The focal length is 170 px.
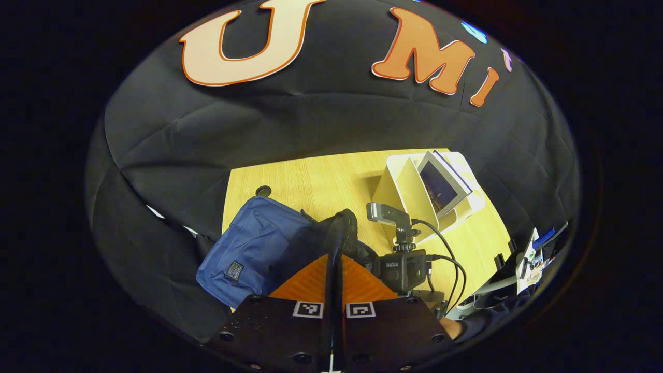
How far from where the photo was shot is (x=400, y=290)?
14.6 cm

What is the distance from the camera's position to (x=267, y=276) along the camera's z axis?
0.870 ft

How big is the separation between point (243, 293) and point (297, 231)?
0.20m

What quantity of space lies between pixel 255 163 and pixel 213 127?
0.25m

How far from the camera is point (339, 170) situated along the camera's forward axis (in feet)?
1.96

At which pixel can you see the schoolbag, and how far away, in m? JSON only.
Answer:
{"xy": [259, 248], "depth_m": 0.296}

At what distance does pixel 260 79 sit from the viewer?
255 mm

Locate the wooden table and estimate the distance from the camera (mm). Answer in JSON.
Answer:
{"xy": [321, 181], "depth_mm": 561}

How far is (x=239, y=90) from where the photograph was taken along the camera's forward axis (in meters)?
0.27

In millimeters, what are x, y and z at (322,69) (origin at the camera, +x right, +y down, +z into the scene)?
(-18, -293, 268)

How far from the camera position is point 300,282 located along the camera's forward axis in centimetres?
9.2

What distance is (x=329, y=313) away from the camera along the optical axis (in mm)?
61

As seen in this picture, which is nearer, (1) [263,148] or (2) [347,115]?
(2) [347,115]

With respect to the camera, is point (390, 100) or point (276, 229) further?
point (390, 100)

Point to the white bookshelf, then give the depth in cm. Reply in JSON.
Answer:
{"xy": [409, 191], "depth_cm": 44.6}

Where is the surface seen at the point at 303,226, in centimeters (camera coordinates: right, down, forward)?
(-6.0, 9.0, 34.3)

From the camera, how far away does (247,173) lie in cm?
55.1

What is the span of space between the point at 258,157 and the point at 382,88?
0.46 meters

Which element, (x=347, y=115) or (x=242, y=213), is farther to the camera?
(x=347, y=115)

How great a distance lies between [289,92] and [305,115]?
0.09m
